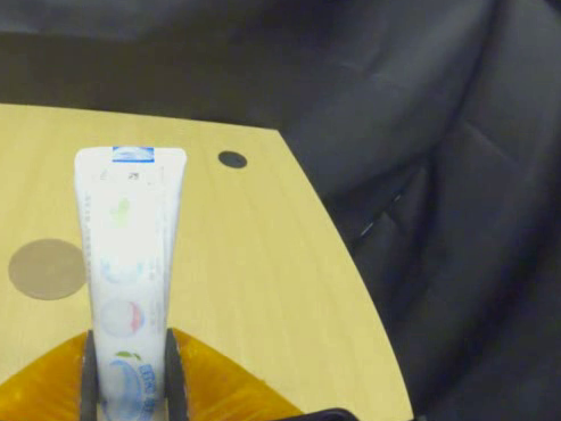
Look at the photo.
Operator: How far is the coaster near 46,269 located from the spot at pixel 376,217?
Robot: approx 0.881 m
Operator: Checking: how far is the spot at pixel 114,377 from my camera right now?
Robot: It's about 0.107 m away.
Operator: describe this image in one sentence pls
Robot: A gripper with orange fingers holds a long white package with printed graphics above a light wood-look table with a brown disc and a smaller dark disc on it, with dark fabric-like material behind and to the right.
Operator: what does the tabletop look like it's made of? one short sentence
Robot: It looks like light-coloured wood or a wood-look laminate.
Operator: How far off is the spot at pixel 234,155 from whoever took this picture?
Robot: The spot at pixel 234,155 sits about 0.671 m away.
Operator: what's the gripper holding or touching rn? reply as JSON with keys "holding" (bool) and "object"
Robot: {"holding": true, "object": "white tube or box, possibly toothpaste"}
